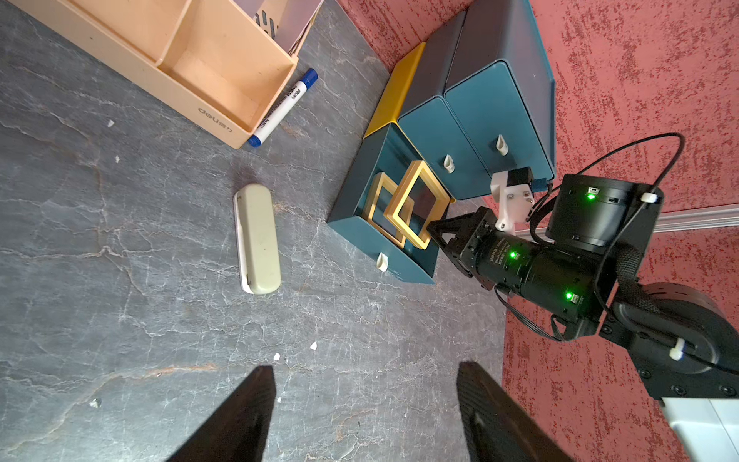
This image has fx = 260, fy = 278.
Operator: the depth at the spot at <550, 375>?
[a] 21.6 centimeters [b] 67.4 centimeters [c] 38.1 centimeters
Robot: [b] 67.4 centimeters
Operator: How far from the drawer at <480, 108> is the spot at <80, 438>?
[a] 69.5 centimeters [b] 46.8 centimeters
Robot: [b] 46.8 centimeters
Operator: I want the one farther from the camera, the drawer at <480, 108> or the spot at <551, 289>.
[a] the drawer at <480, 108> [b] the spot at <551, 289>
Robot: [a] the drawer at <480, 108>
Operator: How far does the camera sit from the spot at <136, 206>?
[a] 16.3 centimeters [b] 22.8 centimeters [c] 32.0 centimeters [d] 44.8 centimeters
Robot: [b] 22.8 centimeters
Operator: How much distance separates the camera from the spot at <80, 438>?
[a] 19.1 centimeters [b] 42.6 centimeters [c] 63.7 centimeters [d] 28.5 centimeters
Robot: [a] 19.1 centimeters
